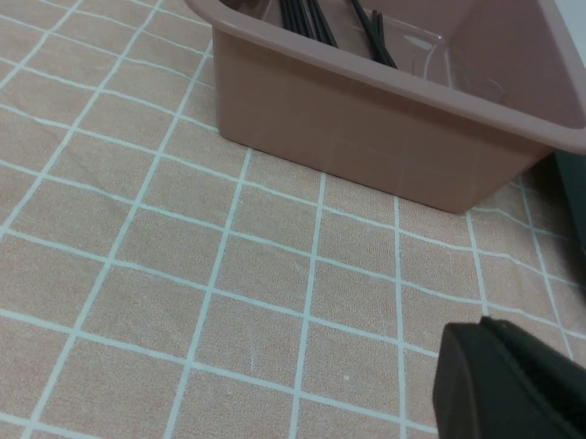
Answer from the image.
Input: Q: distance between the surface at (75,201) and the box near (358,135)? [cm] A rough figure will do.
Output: 15 cm
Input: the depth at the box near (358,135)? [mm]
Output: 302 mm
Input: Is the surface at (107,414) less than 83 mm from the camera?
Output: nope
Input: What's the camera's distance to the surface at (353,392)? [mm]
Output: 244 mm
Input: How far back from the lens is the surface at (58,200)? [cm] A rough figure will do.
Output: 26 cm
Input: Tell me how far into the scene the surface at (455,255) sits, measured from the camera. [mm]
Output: 327 mm
